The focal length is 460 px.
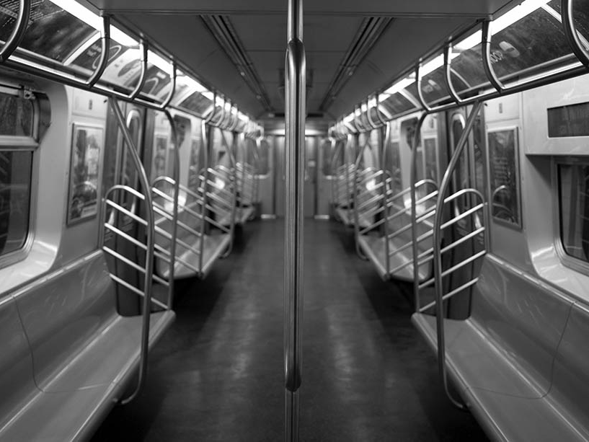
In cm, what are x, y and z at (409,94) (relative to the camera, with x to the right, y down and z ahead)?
(112, -123, 446)

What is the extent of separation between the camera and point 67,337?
3.03 m

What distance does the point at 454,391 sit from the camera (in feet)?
10.7

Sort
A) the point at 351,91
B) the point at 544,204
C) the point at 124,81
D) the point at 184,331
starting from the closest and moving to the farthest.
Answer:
1. the point at 544,204
2. the point at 124,81
3. the point at 184,331
4. the point at 351,91

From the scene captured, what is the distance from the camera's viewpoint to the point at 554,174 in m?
2.99

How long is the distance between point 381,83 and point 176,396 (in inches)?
124

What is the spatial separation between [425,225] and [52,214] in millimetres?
4078

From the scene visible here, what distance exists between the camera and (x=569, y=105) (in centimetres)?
246

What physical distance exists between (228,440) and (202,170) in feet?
16.3

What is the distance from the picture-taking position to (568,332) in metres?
2.41

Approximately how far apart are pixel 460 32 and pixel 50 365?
300cm

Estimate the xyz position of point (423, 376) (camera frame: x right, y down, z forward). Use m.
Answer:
(0.99, 1.20, 3.52)

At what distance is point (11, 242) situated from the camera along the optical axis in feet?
9.34

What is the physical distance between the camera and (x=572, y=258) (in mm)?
2816

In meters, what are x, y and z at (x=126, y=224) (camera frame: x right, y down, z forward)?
(-1.60, 0.03, 4.35)

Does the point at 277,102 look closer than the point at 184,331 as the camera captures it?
No

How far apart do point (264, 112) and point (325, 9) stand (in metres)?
7.41

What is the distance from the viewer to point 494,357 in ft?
10.1

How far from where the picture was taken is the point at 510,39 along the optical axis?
2325mm

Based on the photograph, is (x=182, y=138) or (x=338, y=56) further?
(x=182, y=138)

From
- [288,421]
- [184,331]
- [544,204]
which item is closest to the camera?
[288,421]

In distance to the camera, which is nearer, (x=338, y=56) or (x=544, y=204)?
(x=544, y=204)

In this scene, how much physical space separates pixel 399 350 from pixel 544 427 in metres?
1.81
